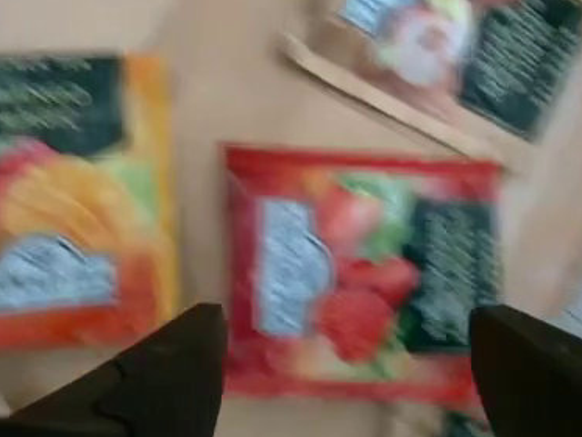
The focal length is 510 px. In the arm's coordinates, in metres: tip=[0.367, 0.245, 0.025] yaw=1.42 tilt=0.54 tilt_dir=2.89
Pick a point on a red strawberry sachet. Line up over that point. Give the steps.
Red strawberry sachet: pixel (364, 248)
Spot straight below the gripper: (335, 315)
Error right in the picture ≈ 0.007 m
Error up in the picture ≈ 0.017 m
Picture right, in the arm's axes = (cos(yaw), sin(yaw)) = (cos(1.42), sin(1.42)) = (0.150, 0.989)
Picture up, in the arm's axes = (-sin(yaw), cos(yaw)) = (-0.989, 0.150)
Move = error right × picture right + error up × picture up = 0.007 × (0.150, 0.989) + 0.017 × (-0.989, 0.150) = (-0.016, 0.009) m
Target = tip + move = (0.367, 0.245) + (-0.016, 0.009) = (0.351, 0.254) m
Distance to move = √((-0.016)² + 0.009²) = 0.018 m
Lined up before moving (within 0.02 m)? 0.018 < 0.02, so yes
